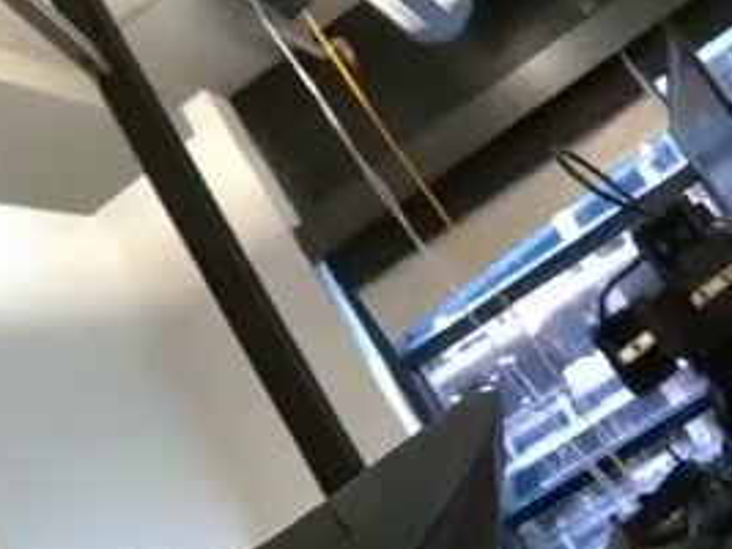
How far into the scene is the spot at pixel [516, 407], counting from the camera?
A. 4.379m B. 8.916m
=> A. 4.379m
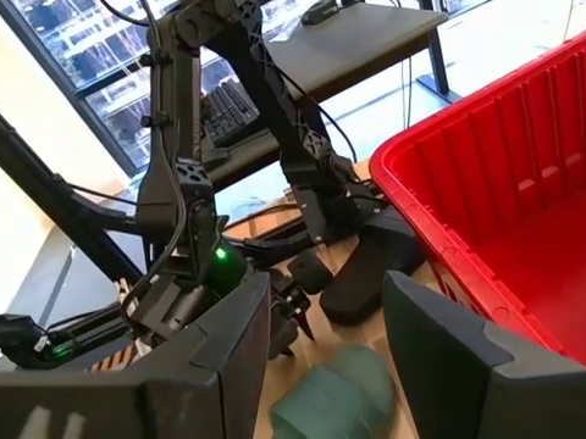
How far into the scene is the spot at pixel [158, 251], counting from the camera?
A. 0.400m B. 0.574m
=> A. 0.400m
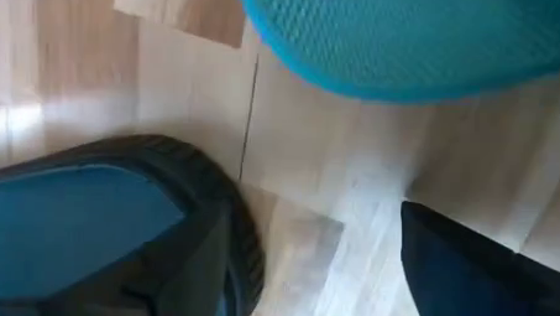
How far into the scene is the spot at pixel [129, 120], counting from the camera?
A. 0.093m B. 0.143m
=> B. 0.143m
